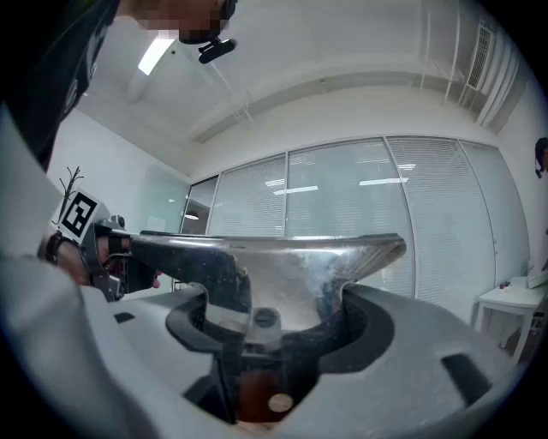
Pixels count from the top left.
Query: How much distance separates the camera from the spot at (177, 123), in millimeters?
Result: 2018 millimeters or so.
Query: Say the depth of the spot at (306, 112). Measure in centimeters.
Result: The spot at (306, 112) sits about 160 centimeters away.
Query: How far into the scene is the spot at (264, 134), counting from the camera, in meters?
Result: Close to 1.81 meters.
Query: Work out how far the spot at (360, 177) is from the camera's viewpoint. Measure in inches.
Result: The spot at (360, 177) sits about 41 inches away.
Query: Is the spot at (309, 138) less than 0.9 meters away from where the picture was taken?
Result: no
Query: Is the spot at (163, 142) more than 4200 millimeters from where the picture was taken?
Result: no
